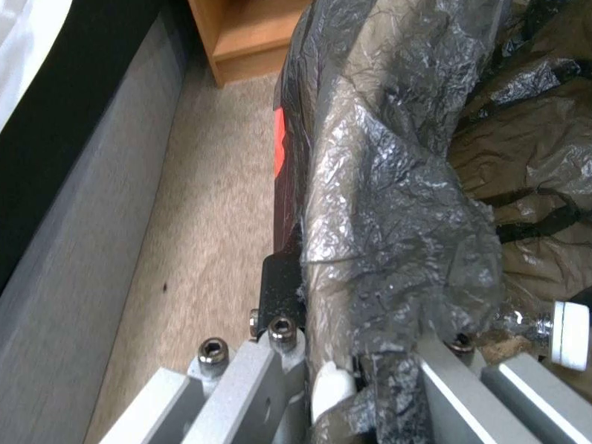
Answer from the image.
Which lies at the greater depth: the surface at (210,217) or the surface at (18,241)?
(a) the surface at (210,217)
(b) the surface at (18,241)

a

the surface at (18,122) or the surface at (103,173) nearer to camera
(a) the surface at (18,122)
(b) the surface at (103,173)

a

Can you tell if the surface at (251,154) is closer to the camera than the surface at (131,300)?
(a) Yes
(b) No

b

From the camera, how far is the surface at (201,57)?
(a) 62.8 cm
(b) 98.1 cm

b

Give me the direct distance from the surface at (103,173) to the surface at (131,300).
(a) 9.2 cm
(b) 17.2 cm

b

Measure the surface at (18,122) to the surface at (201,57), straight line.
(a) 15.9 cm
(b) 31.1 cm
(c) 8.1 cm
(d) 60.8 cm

d

